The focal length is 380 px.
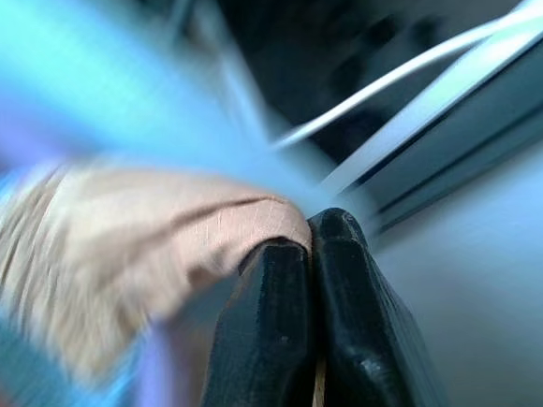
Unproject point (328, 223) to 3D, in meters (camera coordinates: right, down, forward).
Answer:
(0.011, 0.004, 0.076)

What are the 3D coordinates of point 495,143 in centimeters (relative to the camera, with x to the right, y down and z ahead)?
(24.3, -6.5, 40.6)

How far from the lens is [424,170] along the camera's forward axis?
48.9cm

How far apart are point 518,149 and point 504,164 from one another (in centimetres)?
3.2

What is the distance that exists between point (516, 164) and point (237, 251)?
45.0 centimetres

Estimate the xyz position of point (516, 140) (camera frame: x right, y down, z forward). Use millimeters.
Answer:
(255, -65, 389)

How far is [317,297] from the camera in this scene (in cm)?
6.7

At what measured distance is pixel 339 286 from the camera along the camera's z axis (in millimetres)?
64

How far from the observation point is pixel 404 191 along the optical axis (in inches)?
20.69

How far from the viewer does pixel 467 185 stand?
18.97 inches

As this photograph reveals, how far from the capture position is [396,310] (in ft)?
0.202

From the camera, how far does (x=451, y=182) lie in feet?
1.536

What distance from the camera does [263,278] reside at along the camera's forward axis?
0.063m

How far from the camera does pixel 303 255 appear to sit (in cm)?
7.4
